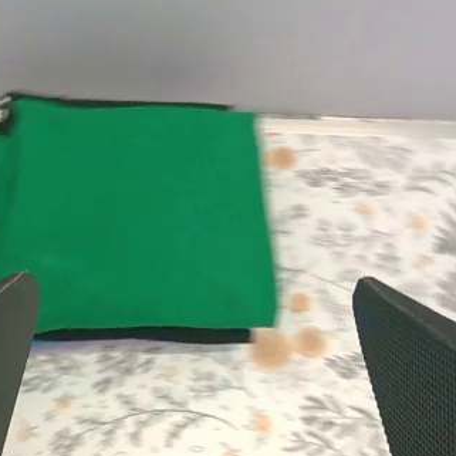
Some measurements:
Q: Estimate how far the green cloth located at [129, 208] sits to the left or right of the gripper tips. In inches, please. Return JSON. Use signs: + is right.
A: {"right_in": -2.2}
Q: How much does the wrist need to advance for the fingertips to be even with the green cloth, in inches? Return JSON.
A: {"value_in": 9.0}
